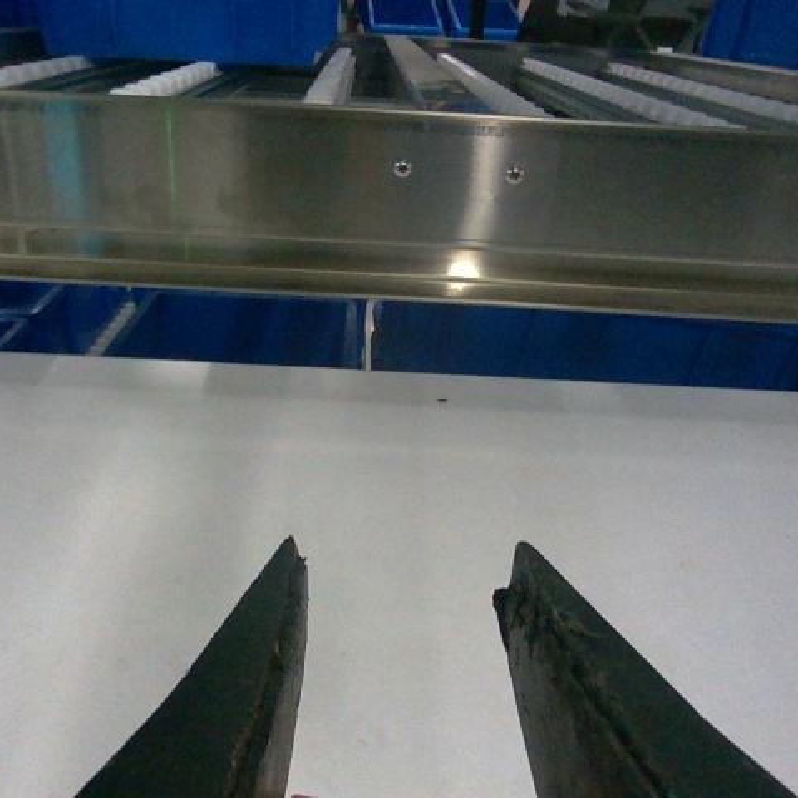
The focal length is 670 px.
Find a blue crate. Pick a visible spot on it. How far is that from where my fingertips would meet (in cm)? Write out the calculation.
Where the fingertips would meet: pixel (404, 565), depth ~ 10.1 cm
Blue crate: pixel (225, 32), depth ~ 75.8 cm
Ahead = object depth - fingertip depth = 75.8 - 10.1 = 65.7 cm
Right of the fingertips ~ -14.6 cm
Down from the fingertips ~ -45.8 cm
Distance = sqrt(ahead**2 + right**2 + down**2) = sqrt(65.7**2 + (-14.6)**2 + (-45.8)**2) = 81.4 cm
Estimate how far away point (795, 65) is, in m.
0.919
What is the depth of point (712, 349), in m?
0.741
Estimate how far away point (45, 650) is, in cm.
30.1
